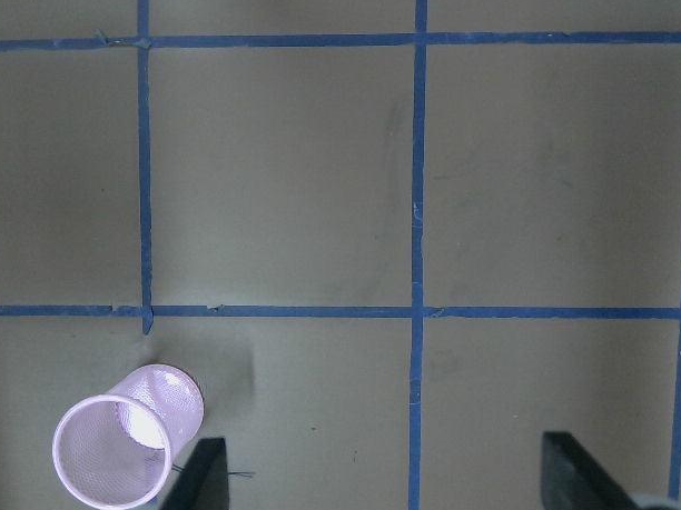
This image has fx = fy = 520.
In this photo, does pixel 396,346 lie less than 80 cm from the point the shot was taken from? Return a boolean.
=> true
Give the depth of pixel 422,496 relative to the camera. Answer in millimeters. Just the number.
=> 480
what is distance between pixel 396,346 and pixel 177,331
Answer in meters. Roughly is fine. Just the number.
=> 0.20
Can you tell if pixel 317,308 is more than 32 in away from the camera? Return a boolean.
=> false
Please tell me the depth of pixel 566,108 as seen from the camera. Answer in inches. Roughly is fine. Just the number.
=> 18
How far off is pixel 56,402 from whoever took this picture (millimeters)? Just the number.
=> 486
